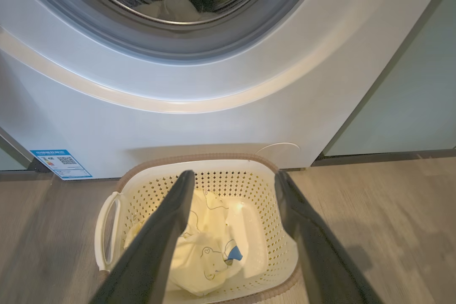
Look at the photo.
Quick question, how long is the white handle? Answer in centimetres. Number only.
10.0

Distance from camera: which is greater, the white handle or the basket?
basket

